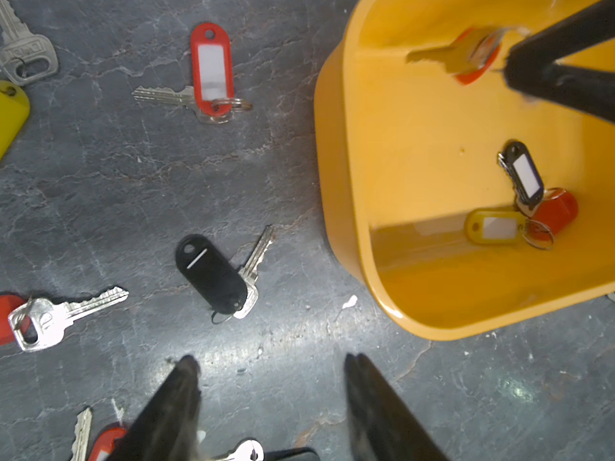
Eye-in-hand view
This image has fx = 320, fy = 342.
Is the strip of image to the left of the red tag at (556, 210) narrower than the strip to its right?
no
Judging by the camera image, is 'the gripper is not to the left of the yellow-tagged key at (494, 226)' true or false?
false
If I rotate the picture 90 degrees clockwise, is the gripper below or above the black-tagged key at (524, 175)?
above
